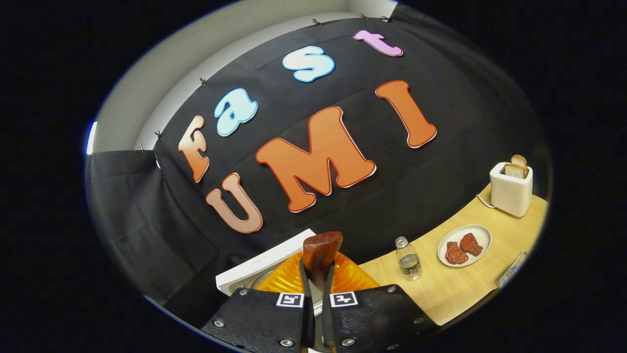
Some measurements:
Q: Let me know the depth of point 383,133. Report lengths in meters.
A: 0.50
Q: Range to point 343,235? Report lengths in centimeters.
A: 60
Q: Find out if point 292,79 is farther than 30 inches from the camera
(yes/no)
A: No.
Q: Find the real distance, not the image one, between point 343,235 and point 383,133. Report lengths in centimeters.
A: 47
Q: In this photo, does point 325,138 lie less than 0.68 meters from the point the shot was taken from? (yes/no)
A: Yes.
